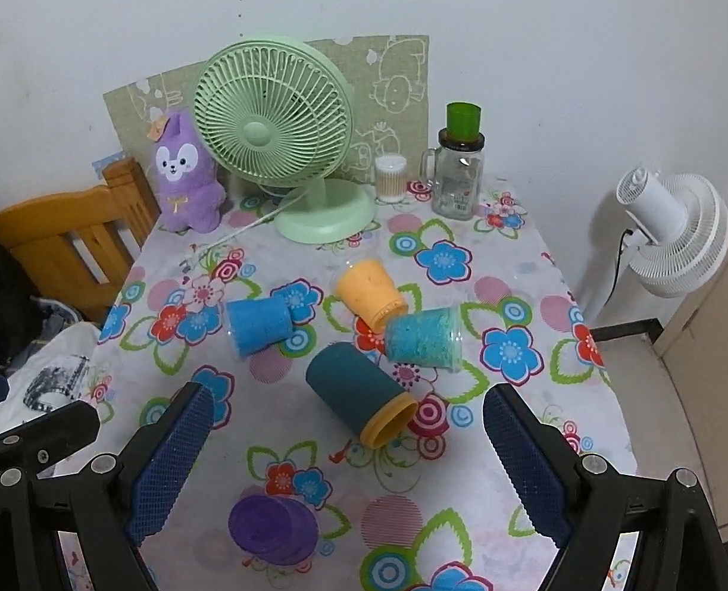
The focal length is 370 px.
1. Give me the direct distance from pixel (323,402) to pixel (465,388). (Unit: cm) Tell me briefly.
roughly 15.7cm
2. At what distance from the camera does the speckled teal cup appear in cm? Answer in a sentence.
It's roughly 37.1cm from the lens.
3. Estimate, in the real 3D scene, the distance from pixel (541,518) to pixel (62,470). (Unit: cm) Answer in a sentence.
My estimate is 52.3cm.
4. does the camera sit more than 56cm from the blue cup near (259,325)
No.
5. Where in the image do you see the orange cup, and how far from the camera (in cm)?
(372,292), 42.1cm
